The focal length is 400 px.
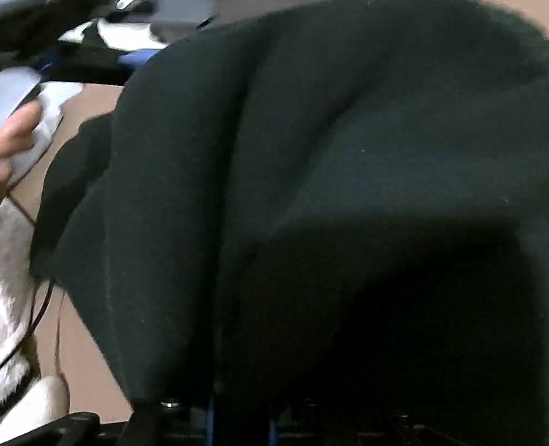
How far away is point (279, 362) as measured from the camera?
0.332 feet

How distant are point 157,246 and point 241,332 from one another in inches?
1.20

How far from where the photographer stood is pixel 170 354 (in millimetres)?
96

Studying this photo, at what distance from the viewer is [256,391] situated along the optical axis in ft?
0.328

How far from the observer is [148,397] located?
9.8cm

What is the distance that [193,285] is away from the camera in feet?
0.329

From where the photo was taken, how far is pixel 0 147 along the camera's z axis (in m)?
0.206

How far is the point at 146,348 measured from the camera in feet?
0.320

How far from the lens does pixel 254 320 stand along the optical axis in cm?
10.1

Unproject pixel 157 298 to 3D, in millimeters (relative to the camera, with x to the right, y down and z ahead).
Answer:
(-29, 19, 99)

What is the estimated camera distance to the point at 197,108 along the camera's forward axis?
3.95 inches

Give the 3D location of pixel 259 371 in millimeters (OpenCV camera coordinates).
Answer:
(-4, 38, 100)

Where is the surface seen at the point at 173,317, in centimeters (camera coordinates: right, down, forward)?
(-2.5, 2.3, 9.8)
